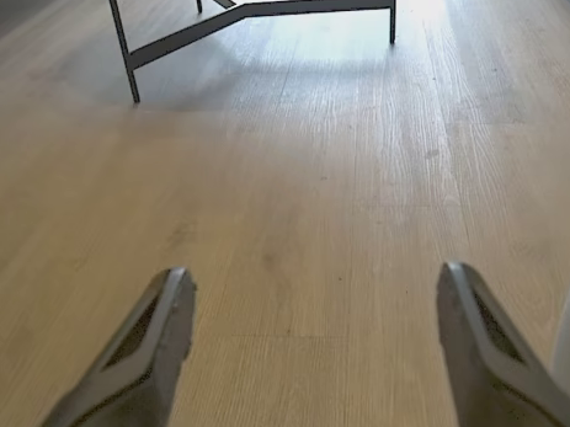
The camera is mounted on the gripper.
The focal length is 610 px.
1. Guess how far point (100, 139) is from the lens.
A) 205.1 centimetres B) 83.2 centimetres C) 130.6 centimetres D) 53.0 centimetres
C)
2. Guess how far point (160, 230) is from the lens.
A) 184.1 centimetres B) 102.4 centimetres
B)
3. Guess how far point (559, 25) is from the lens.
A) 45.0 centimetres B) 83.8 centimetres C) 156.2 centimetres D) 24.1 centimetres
C)
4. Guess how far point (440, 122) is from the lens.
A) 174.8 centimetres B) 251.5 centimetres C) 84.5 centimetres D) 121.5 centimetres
D)
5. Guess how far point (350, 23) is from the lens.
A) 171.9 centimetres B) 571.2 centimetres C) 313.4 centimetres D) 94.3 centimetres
A)
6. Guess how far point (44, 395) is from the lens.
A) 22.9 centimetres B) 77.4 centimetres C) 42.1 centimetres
B)
